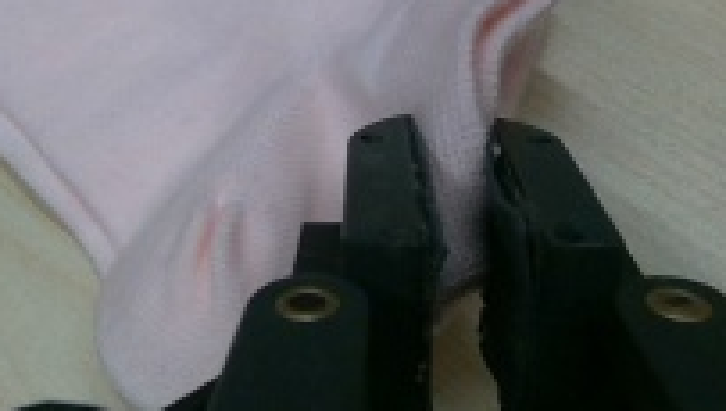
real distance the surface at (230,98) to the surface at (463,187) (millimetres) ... 51
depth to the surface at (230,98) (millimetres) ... 128
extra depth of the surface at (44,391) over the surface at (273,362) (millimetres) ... 70
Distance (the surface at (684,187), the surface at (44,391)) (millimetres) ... 112
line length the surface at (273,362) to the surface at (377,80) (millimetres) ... 59
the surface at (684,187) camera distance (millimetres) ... 127
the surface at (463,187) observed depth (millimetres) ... 94
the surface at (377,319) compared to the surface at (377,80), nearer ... surface at (377,319)
